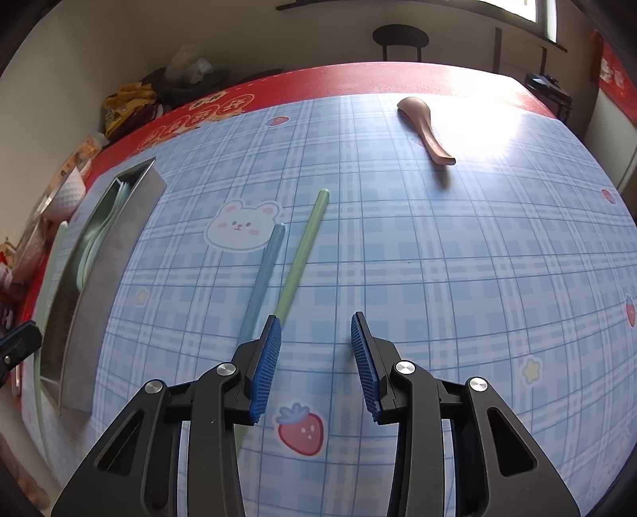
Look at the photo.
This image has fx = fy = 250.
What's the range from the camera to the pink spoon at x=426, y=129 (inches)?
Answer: 7.7 inches.
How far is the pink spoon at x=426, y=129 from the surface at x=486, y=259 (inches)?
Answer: 5.6 inches.
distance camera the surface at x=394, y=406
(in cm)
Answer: 6.2 centimeters.
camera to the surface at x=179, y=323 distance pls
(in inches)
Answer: 5.9 inches.
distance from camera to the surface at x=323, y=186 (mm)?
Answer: 187 millimeters.
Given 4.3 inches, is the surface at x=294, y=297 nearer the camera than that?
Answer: Nope.
